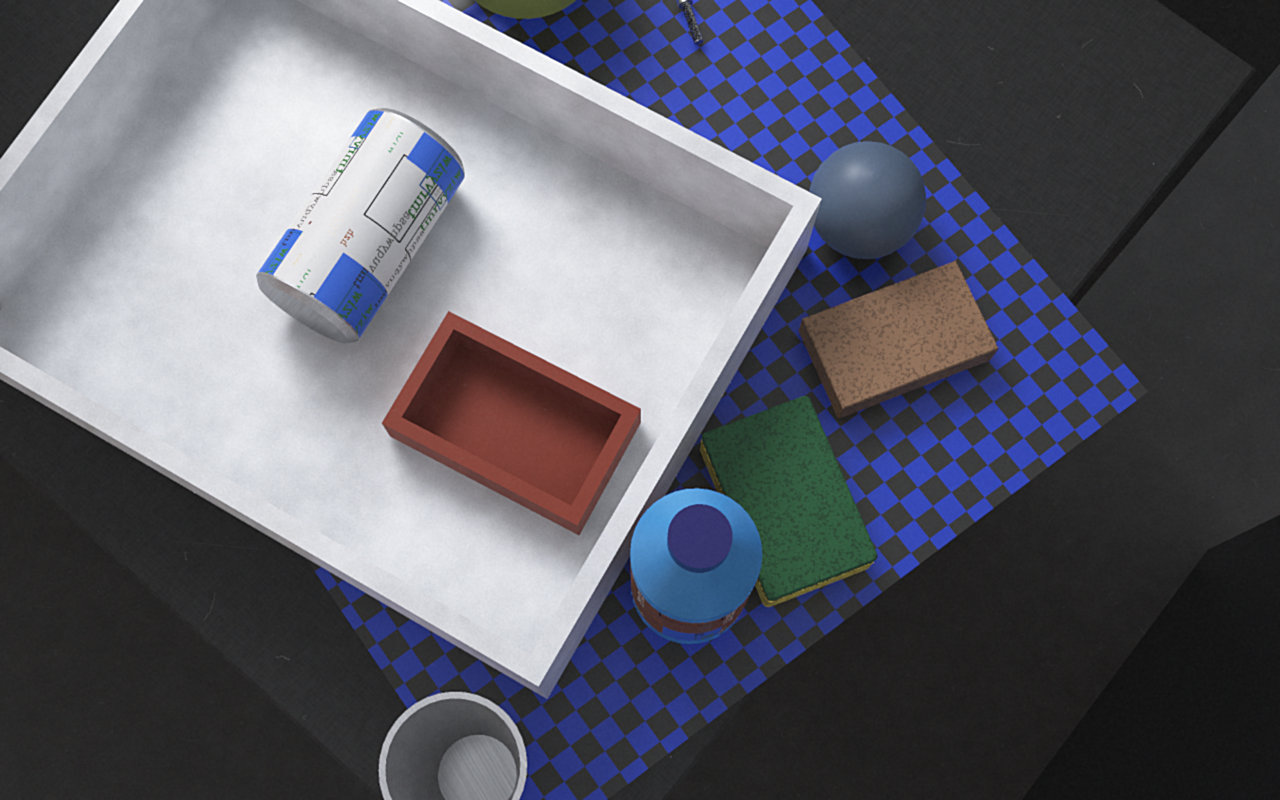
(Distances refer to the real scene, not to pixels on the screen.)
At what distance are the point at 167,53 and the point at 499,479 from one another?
0.34m

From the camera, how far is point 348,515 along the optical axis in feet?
2.72

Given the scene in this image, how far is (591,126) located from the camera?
851 mm

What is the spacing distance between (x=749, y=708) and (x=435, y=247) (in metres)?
0.79

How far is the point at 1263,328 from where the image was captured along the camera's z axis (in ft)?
5.31

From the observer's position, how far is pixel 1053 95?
0.91 m

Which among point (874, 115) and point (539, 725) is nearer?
point (539, 725)

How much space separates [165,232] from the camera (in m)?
0.88

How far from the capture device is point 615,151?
865 millimetres

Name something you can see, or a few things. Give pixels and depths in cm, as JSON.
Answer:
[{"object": "bolt", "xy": [690, 20], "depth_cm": 91.0}, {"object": "sponge", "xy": [790, 498], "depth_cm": 80.4}]

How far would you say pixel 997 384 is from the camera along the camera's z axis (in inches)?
33.59

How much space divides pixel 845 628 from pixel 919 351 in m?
0.74

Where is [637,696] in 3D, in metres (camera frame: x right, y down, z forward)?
(-0.001, 0.161, 0.804)

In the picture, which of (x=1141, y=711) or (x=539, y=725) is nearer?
(x=539, y=725)

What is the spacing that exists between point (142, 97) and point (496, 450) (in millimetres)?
305

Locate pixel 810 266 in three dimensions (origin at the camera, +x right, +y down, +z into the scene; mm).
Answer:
(100, -79, 873)

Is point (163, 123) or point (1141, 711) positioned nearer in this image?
point (163, 123)

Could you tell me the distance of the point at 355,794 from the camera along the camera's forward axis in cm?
148.1
